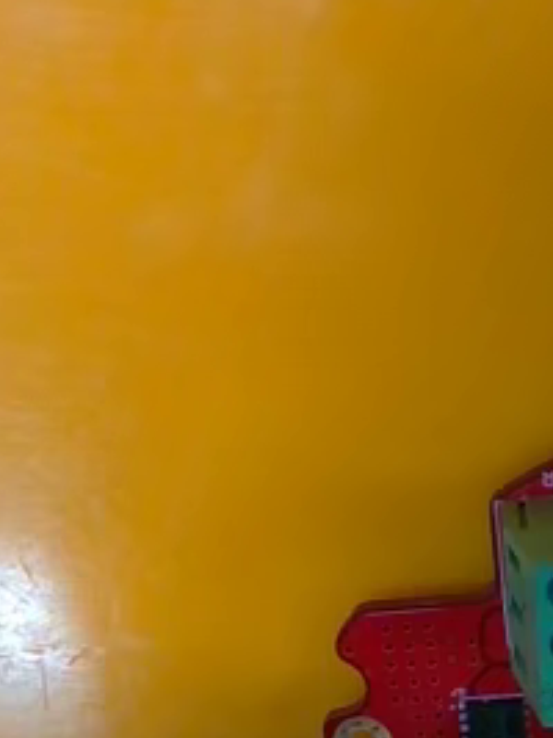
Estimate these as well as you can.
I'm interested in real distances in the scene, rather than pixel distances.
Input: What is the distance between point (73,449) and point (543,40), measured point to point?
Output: 5.7 centimetres
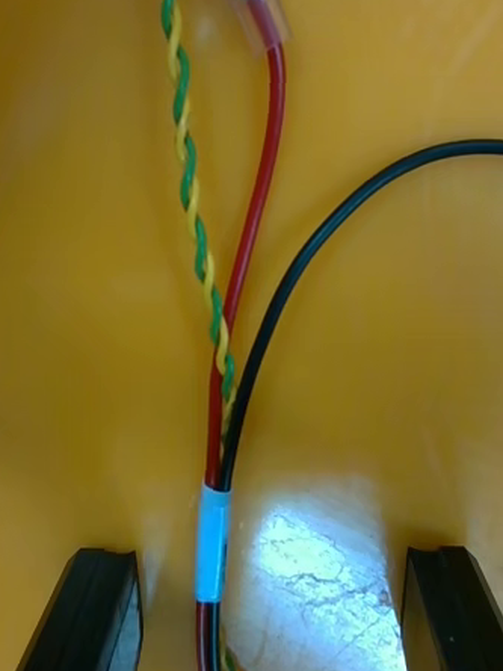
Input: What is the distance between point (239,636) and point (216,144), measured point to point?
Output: 8.5 centimetres
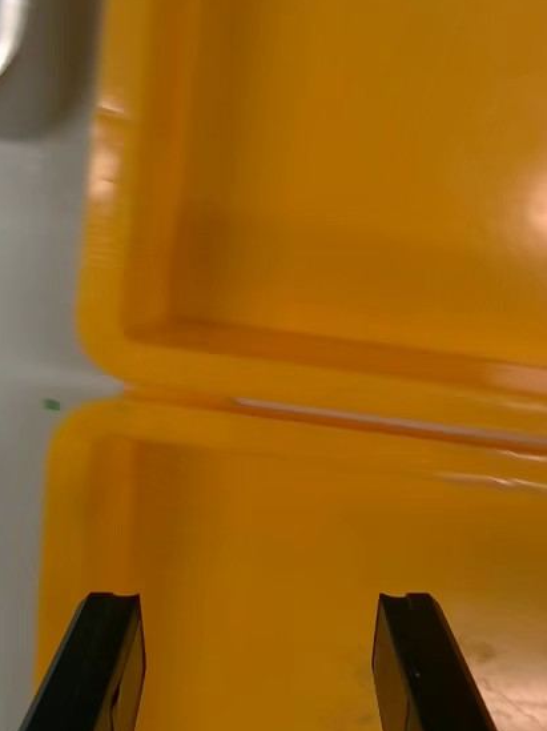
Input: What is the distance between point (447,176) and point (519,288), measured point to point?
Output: 6.2 centimetres
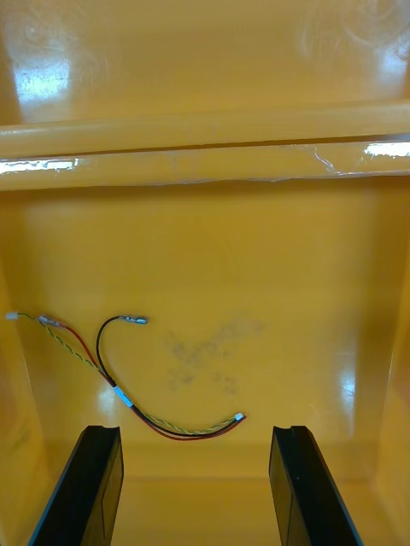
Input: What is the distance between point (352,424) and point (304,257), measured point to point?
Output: 15.5 centimetres
